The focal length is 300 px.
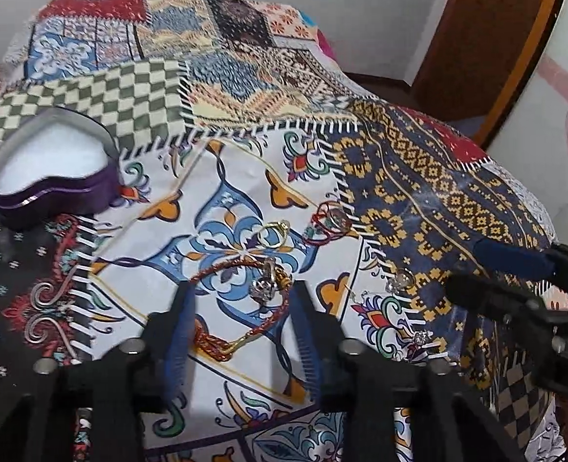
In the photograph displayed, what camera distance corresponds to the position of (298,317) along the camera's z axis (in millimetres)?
106

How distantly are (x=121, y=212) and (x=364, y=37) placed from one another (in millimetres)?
1978

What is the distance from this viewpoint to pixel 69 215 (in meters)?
0.16

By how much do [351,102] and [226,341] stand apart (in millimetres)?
321

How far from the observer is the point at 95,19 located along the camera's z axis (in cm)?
38.1

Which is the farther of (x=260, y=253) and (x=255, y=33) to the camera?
(x=255, y=33)

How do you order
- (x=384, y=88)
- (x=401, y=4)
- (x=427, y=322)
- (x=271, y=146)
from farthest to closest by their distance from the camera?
(x=384, y=88), (x=401, y=4), (x=271, y=146), (x=427, y=322)

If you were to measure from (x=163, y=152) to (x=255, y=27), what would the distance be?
54.7 centimetres

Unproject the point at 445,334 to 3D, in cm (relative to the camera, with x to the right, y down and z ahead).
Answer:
(11.4, 7.3, 18.0)

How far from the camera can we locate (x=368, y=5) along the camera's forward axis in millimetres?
1391

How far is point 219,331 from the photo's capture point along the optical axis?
0.15 m

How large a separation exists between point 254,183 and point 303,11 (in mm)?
1593

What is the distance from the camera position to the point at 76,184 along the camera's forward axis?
14.8 centimetres

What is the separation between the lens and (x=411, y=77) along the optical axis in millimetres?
1968

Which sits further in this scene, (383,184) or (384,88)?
(384,88)

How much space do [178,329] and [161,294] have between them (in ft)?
0.22

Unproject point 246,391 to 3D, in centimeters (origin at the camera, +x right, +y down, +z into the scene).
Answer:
(-1.6, 7.9, 13.3)

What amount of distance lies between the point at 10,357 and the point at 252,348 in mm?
132

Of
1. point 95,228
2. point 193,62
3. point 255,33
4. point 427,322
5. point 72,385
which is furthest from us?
point 255,33

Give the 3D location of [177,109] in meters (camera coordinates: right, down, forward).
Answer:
(-0.084, -0.098, 0.217)

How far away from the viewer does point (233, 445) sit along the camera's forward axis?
0.11m

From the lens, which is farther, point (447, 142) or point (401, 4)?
point (401, 4)

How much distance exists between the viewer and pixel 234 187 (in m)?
0.21
